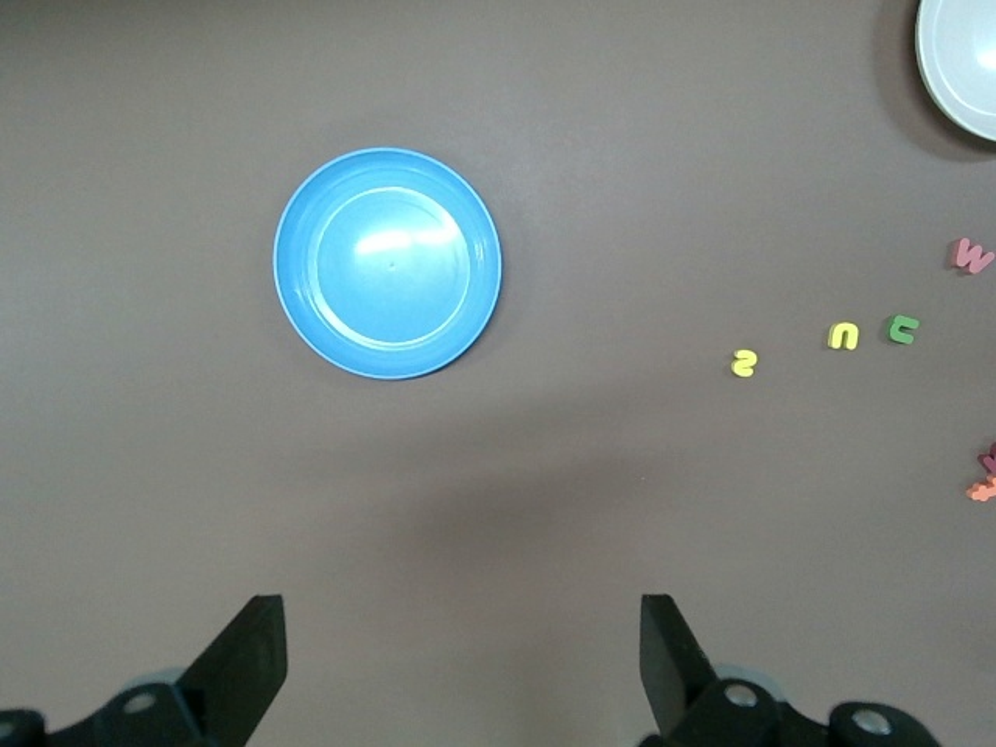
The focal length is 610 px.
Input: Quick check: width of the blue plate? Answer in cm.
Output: ~19.5 cm
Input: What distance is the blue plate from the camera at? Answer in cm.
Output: ~53.2 cm
